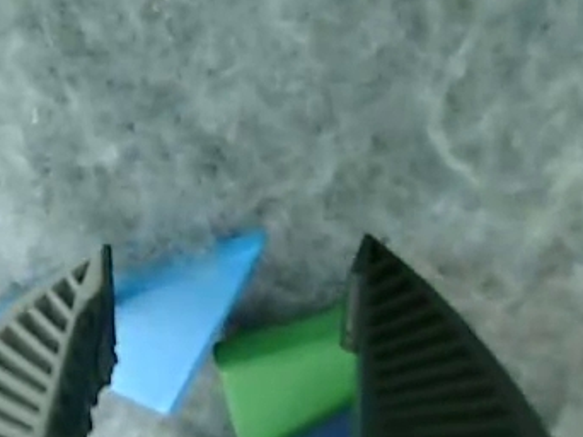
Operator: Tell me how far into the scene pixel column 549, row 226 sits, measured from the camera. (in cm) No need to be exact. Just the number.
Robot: 13
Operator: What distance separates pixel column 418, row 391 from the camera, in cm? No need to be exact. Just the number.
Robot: 10
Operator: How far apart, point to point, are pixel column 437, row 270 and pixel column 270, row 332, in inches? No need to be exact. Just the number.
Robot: 1
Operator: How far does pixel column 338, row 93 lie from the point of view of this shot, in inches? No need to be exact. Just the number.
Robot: 5
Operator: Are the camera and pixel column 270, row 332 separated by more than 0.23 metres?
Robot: No.
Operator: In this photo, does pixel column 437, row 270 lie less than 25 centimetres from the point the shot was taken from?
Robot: Yes.
